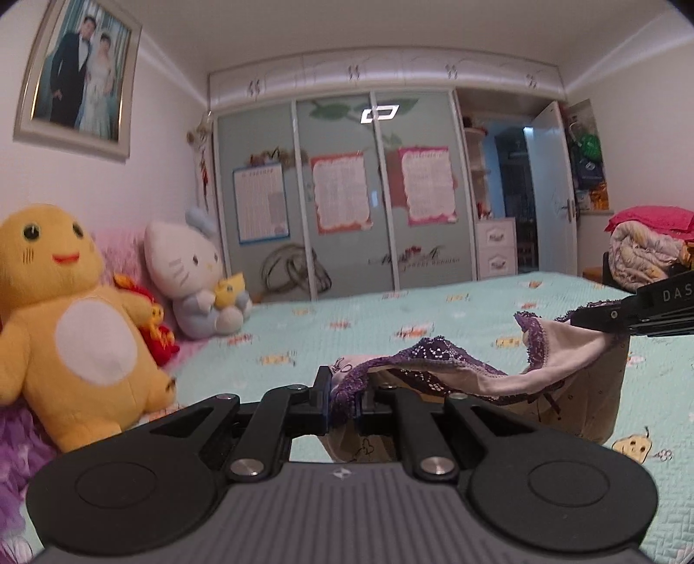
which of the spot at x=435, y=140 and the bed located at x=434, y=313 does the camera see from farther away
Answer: The spot at x=435, y=140.
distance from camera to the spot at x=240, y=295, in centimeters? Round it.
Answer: 141 cm.
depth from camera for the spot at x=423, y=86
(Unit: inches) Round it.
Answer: 88 in.
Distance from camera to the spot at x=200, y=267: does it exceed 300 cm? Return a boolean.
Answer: False
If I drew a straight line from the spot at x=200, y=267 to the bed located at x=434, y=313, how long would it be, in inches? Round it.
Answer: 39 in.
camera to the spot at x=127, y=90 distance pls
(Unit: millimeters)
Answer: 1138 mm.
